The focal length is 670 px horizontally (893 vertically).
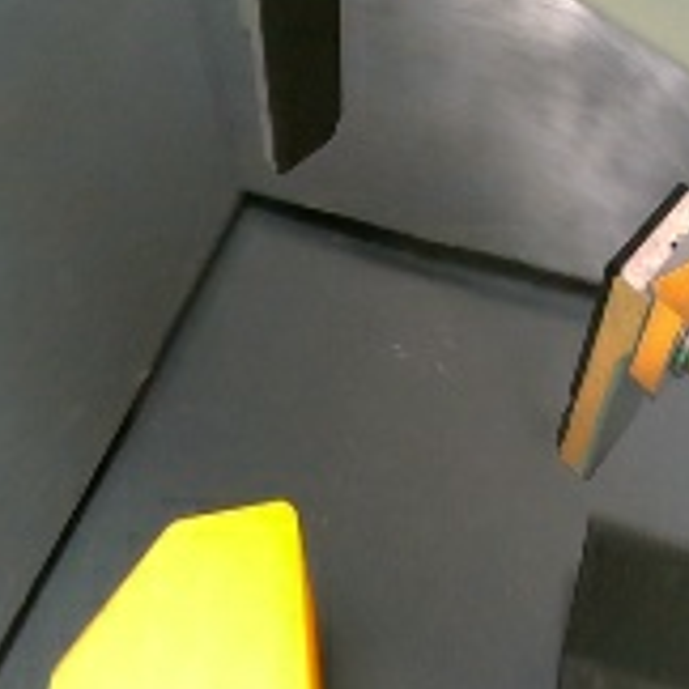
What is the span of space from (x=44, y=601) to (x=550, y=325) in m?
0.249

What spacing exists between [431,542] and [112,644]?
0.490ft

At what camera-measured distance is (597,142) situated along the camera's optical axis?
327 mm

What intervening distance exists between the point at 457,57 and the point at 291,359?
14.4 centimetres

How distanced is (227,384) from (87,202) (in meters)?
0.090

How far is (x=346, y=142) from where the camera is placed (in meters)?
0.367

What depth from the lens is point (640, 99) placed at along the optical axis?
31.9 centimetres

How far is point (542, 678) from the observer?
0.243 meters

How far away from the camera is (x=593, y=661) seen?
237 millimetres

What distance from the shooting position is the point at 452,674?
0.809ft

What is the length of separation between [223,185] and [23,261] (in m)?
0.116

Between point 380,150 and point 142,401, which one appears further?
point 380,150

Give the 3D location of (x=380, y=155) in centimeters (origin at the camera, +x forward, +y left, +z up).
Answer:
(36.2, -2.0, 7.6)

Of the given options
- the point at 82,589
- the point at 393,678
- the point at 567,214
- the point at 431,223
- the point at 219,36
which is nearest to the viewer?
the point at 393,678

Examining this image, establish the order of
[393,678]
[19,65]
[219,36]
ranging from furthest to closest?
[219,36], [19,65], [393,678]

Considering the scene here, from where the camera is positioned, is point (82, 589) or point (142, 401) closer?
point (82, 589)

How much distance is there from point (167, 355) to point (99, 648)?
0.190 meters

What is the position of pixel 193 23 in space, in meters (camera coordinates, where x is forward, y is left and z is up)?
(0.383, 0.083, 0.133)

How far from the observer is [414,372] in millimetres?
322

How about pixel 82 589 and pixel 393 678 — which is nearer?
pixel 393 678

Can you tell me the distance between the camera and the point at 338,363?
328 mm

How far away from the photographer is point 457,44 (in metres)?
0.345

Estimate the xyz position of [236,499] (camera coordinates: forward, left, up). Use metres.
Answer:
(0.293, 0.047, -0.051)
